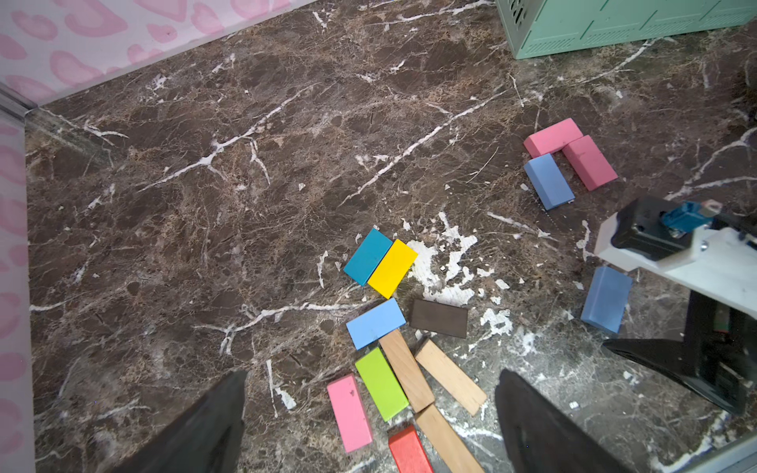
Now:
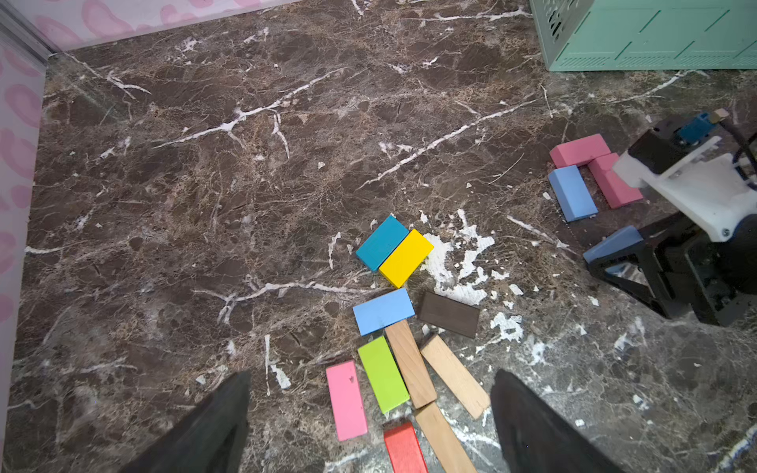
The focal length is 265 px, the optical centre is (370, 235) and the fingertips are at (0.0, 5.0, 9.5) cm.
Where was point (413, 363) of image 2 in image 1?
[409, 369]
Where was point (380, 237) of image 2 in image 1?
[366, 251]
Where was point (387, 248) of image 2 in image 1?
[374, 260]
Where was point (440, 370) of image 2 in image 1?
[435, 372]
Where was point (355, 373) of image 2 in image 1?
[355, 386]
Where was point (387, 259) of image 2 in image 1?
[375, 271]
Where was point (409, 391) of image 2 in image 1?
[408, 397]
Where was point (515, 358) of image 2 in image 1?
[507, 351]
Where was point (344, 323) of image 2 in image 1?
[340, 339]
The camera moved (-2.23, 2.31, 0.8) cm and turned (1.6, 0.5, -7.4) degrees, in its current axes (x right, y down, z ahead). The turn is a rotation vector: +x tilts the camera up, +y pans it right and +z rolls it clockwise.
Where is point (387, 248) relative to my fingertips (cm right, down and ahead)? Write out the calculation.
In image 1: (374, 260)
Lens distortion: small
Without the rotation = (374, 260) rotated by (-1.6, -0.5, 7.4) degrees = (368, 268)
Shift in y = 268 − 248 = 20 px
Pixels from centre = 268 − 235 = 33 px
Depth = (focal length × move down − pixels from centre × move ahead) ÷ shift = (265 × 2.31 − 33 × 0.8) ÷ 20 = (612.15 − 26.4) ÷ 20 = 585.75 ÷ 20 = 29.3 cm
Right of the camera = (x − centre x) × depth ÷ focal length = (387 − 370) × 29.3 ÷ 265 = 1.9 cm
Down from the camera = (y − centre y) × depth ÷ focal length = (248 − 235) × 29.3 ÷ 265 = 1.4 cm
Offset = (right, down, depth) − fingertips = (1.9, 1.4, 29.3) − (0.0, 5.0, 9.5) = (1.9, -3.6, 19.8) cm
Between the fingers? no
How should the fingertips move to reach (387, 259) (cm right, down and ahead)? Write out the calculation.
In image 1: (375, 271)
Lens distortion: small
Without the rotation = (375, 271) rotated by (-1.6, -0.5, 7.4) degrees = (368, 279)
Shift in y = 279 − 259 = 20 px
Pixels from centre = 279 − 235 = 44 px
Depth = (focal length × move down − pixels from centre × move ahead) ÷ shift = (265 × 2.31 − 44 × 0.8) ÷ 20 = (612.15 − 35.2) ÷ 20 = 576.95 ÷ 20 = 28.8 cm
Right of the camera ≈ 1.9 cm
Down from the camera ≈ 2.4 cm
Offset = (right, down, depth) − fingertips = (1.9, 2.4, 28.8) − (0.0, 5.0, 9.5) = (1.9, -2.6, 19.3) cm
Between the fingers? no
